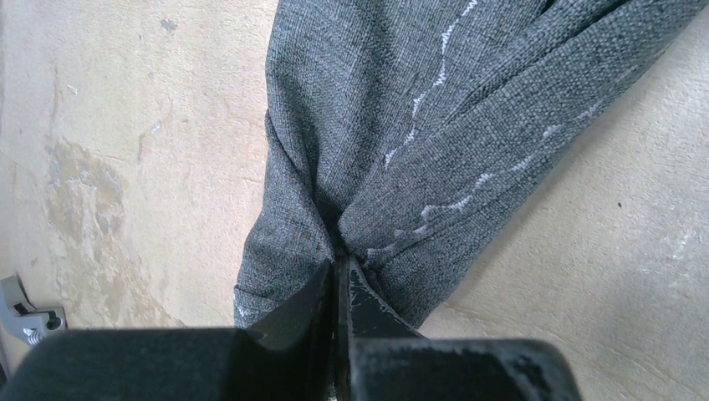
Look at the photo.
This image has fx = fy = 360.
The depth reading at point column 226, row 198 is 7.3 inches.
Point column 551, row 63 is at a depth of 3.9 inches.
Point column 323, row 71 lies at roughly 5.1 inches from the camera.
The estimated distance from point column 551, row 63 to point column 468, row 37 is 1.0 inches.
